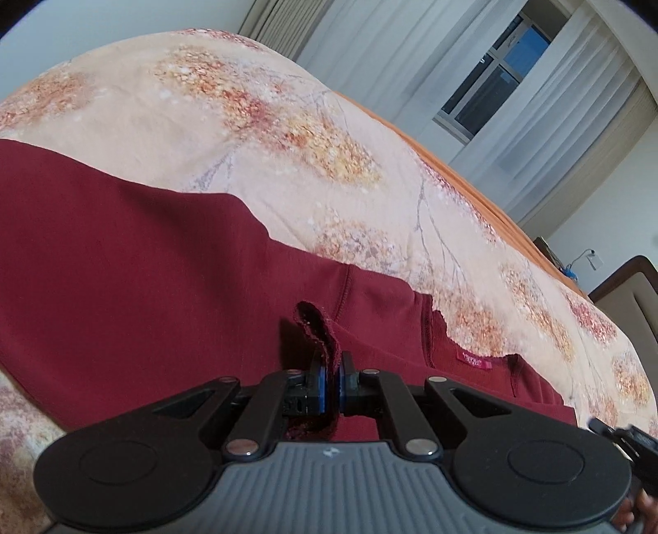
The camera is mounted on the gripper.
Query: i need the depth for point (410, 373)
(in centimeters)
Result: About 18.3 cm.
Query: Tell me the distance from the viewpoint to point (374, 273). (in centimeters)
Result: About 24.0 cm.
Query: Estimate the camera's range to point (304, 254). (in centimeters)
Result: About 21.2 cm.
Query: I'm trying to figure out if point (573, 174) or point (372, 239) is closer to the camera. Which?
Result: Point (372, 239).
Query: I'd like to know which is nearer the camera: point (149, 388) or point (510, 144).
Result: Point (149, 388).
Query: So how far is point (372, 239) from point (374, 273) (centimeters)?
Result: About 5.0 cm.
